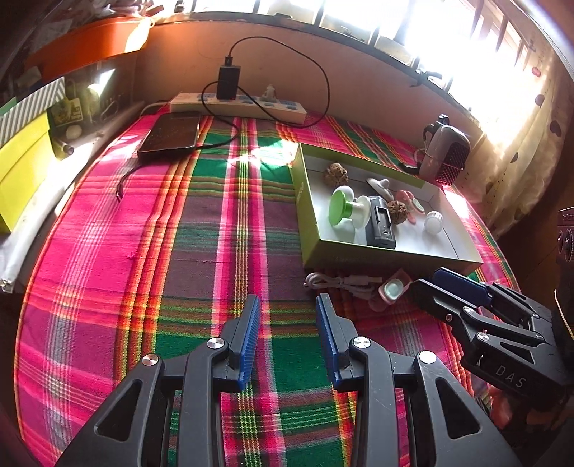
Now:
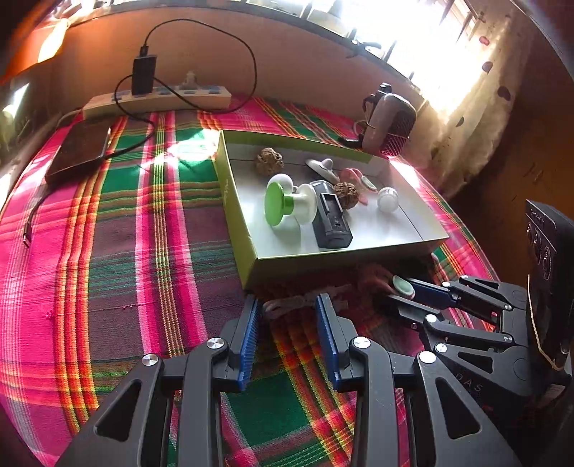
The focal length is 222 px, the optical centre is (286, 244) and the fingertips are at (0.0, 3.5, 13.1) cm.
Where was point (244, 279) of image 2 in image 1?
[306, 259]
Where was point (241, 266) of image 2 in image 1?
[305, 249]
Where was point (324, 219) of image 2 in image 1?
[375, 226]
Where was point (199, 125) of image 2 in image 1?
[277, 135]
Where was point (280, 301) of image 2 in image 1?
[326, 277]
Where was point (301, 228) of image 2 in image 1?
[356, 231]
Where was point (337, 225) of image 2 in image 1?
[384, 233]
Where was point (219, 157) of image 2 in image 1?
[296, 165]
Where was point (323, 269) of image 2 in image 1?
[368, 263]
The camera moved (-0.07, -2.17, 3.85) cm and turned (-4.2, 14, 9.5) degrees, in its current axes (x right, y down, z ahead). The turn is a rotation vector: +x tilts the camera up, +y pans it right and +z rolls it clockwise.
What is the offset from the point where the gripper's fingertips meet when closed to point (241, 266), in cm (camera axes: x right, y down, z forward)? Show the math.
In image 1: (305, 249)
Lens distortion: small
Without the rotation = (305, 249) rotated by (4.2, -14, -9.5) degrees = (250, 234)
Disparity in y = 234 - 266 = -32 px
Pixels from centre = 234 - 244 = -10 px
Depth = (focal length · move down - pixels from centre · move ahead) / disparity = (222 · (-2.17) - (-10) · 3.85) / (-32) = (-481.74 - (-38.5)) / (-32) = -443.24 / (-32) = 13.9 cm
Right of the camera = (x - centre x) · depth / focal length = (241 - 286) · 13.9 / 222 = -2.8 cm
Down from the camera = (y - centre y) · depth / focal length = (266 - 244) · 13.9 / 222 = 1.4 cm
From the fingertips = (right, down, depth) - fingertips = (-2.8, 1.4, 13.9) - (0.0, 3.5, 13.1) = (-2.8, -2.1, 0.8) cm
Is that point where the fingertips would close? maybe
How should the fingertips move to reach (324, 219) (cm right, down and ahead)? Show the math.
In image 1: (375, 226)
Lens distortion: too large to triangulate
Depth ≈ 17.3 cm
Right of the camera = (x - centre x) · depth / focal length = (324 - 286) · 17.3 / 222 = 3.0 cm
Down from the camera = (y - centre y) · depth / focal length = (219 - 244) · 17.3 / 222 = -1.9 cm
From the fingertips = (right, down, depth) - fingertips = (3.0, -1.9, 17.3) - (0.0, 3.5, 13.1) = (3.0, -5.4, 4.2) cm
Is that point where the fingertips would close? no
